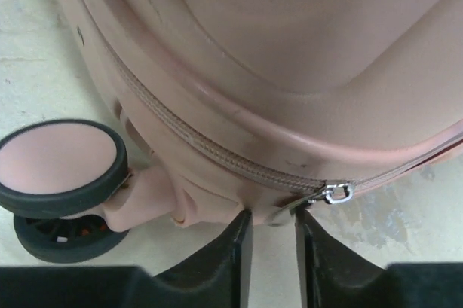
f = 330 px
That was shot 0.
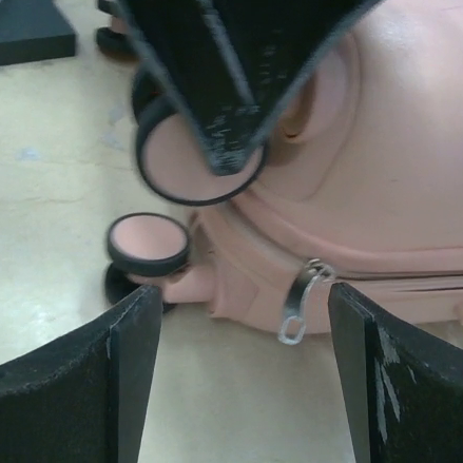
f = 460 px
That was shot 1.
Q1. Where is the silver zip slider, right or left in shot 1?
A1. Right.

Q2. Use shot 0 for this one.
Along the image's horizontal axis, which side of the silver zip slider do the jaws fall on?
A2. Left.

